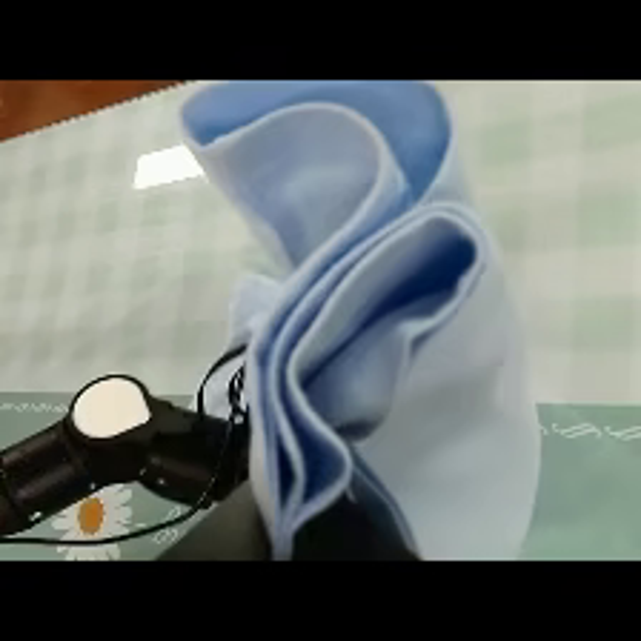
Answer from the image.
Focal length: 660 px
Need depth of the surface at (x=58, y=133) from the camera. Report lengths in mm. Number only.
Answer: 884
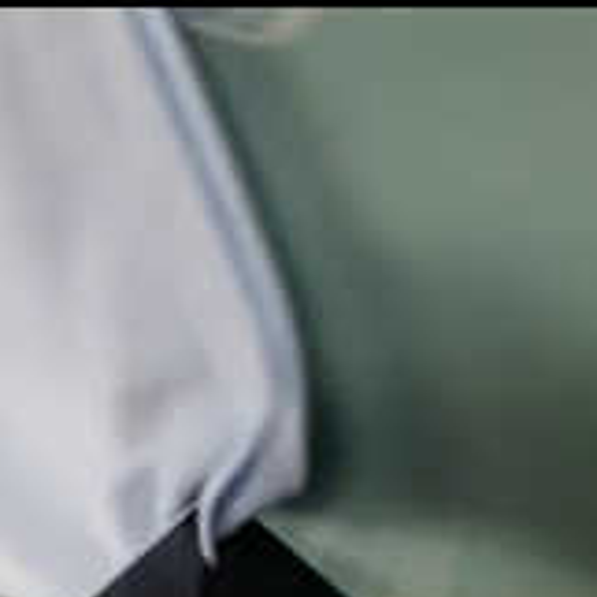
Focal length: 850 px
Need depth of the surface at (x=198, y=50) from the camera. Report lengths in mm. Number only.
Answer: 126
